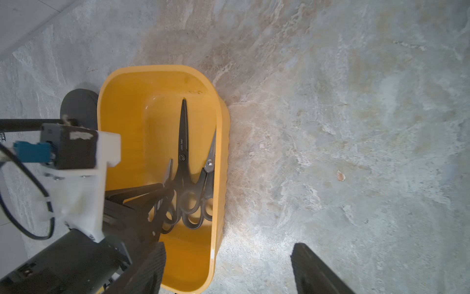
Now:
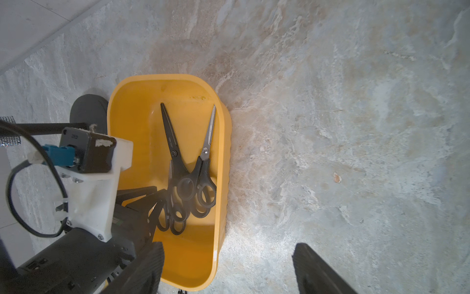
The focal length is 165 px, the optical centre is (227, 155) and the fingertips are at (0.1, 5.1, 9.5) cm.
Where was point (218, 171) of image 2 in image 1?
[216, 169]
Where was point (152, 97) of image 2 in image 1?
[145, 91]
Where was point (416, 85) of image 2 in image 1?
[426, 76]
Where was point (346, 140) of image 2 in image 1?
[351, 137]
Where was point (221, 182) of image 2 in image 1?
[219, 180]
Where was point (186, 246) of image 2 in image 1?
[183, 247]
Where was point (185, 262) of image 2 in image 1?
[181, 264]
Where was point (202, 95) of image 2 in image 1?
[198, 89]
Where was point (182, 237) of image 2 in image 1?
[178, 238]
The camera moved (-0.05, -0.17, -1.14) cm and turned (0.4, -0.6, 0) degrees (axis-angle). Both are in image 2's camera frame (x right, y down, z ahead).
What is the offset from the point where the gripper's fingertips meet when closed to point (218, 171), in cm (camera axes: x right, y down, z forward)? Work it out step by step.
In image 1: (216, 169)
Lens distortion: small
Corrected for the turn = (216, 169) rotated by (-0.4, 0.6, 0) degrees = (218, 170)
Shift in y = 170 − 171 = -1 px, too small to triangulate
Depth ≈ 17.5 cm
Right of the camera = (x − centre x) × depth ÷ focal length = (218 − 227) × 17.5 ÷ 165 = -1.0 cm
Down from the camera = (y − centre y) × depth ÷ focal length = (171 − 155) × 17.5 ÷ 165 = 1.7 cm
Offset = (right, down, depth) − fingertips = (-1.0, 1.7, 17.5) − (0.1, 5.1, 9.5) = (-1.1, -3.4, 8.0) cm
Is that point where the fingertips would close? no
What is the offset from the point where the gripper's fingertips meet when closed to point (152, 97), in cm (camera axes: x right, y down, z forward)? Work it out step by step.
In image 1: (145, 91)
Lens distortion: small
Corrected for the turn = (145, 91) rotated by (-0.4, 0.6, 0) degrees = (147, 93)
Shift in x = 147 − 152 = -5 px, too small to triangulate
Depth ≈ 25.3 cm
Right of the camera ≈ -11.6 cm
Down from the camera ≈ -8.2 cm
Offset = (right, down, depth) − fingertips = (-11.6, -8.2, 25.3) − (0.1, 5.1, 9.5) = (-11.7, -13.3, 15.8) cm
Is that point where the fingertips would close? no
